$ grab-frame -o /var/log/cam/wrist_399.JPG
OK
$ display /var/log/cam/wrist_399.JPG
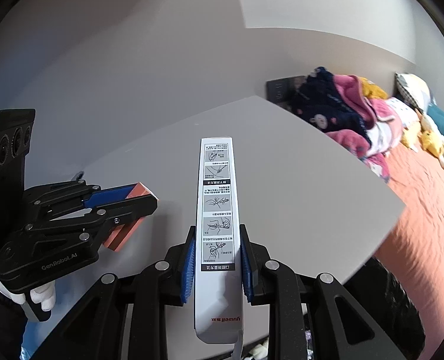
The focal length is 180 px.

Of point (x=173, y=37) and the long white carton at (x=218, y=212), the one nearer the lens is the long white carton at (x=218, y=212).
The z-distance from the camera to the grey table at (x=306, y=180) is 25.9 centimeters.
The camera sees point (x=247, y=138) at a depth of 35.8 centimeters.
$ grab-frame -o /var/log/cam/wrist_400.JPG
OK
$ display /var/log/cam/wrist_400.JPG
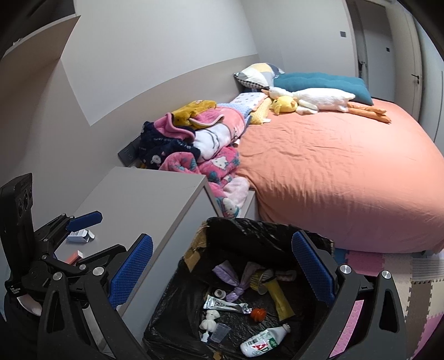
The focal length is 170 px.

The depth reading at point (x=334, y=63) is 155.3 centimeters.
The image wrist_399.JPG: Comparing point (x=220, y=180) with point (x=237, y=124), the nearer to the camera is point (x=220, y=180).
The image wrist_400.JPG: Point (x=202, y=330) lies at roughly 36.5 centimeters from the camera.
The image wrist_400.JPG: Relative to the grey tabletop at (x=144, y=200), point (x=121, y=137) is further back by 23.6 centimeters.
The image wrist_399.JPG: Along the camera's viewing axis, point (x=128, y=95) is 36.9 centimeters out.
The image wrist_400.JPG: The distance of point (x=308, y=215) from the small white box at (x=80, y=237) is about 85.9 centimeters.
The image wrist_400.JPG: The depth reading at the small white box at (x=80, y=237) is 33.5 centimeters.
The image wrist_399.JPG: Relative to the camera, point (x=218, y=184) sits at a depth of 12.2 centimeters.
